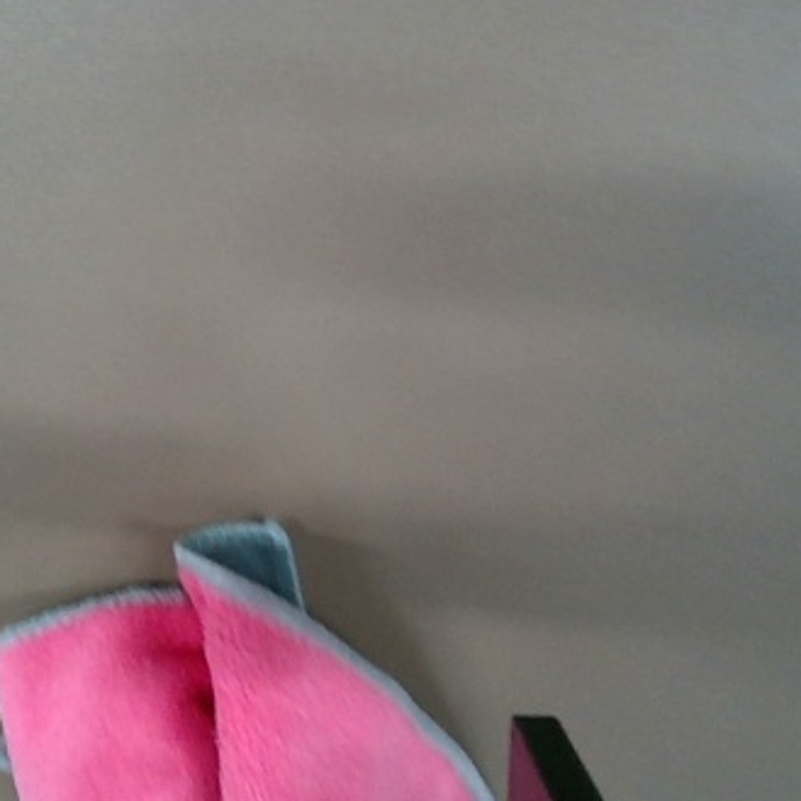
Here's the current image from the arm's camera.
1. Give me the in-plane correction for aiming the gripper at the towel located at (225, 780).
8mm left / 45mm down
2. How far away along the pointing direction is the towel located at (225, 780) from the gripper fingertips?
67mm
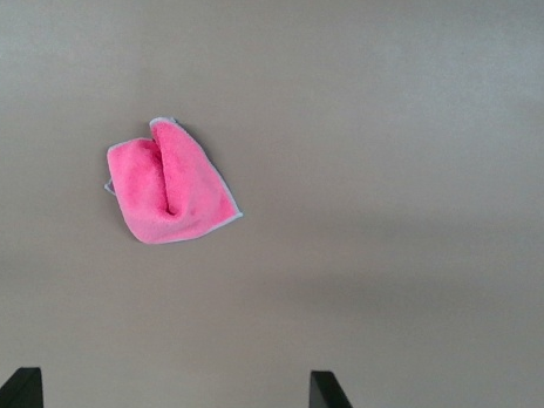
3. Give me the in-plane correction for aiming the gripper at the towel located at (170, 184).
31mm left / 53mm up
4. How far away along the pointing direction is the towel located at (170, 184) from the gripper fingertips?
357mm
